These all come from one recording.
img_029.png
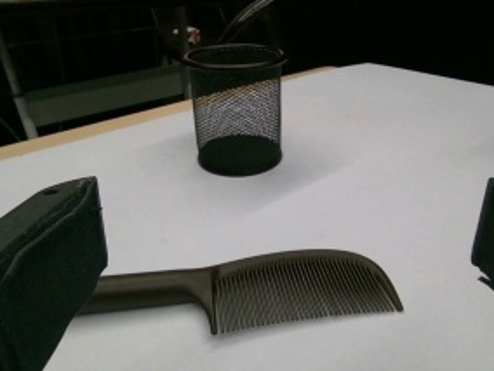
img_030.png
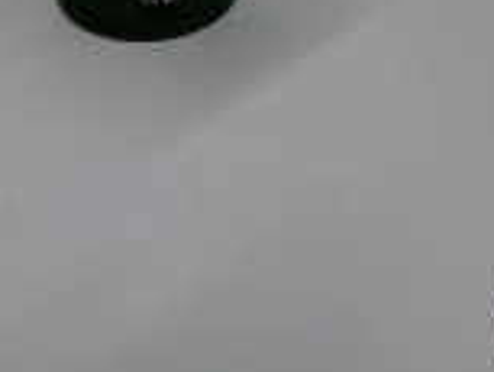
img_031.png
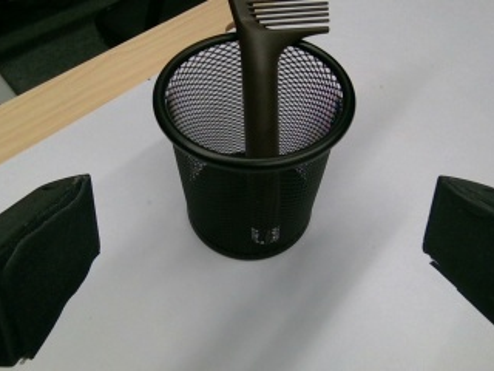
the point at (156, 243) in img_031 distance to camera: 21.3 cm.
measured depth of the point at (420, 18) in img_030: 31.8 cm.
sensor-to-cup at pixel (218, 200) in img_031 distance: 15.9 cm.
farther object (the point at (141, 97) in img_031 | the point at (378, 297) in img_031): The point at (141, 97) in img_031.
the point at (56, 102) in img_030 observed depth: 26.9 cm.
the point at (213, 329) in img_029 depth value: 19.4 cm.
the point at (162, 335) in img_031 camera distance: 18.1 cm.
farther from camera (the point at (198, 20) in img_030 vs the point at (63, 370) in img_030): The point at (198, 20) in img_030.
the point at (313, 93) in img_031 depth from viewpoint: 18.0 cm.
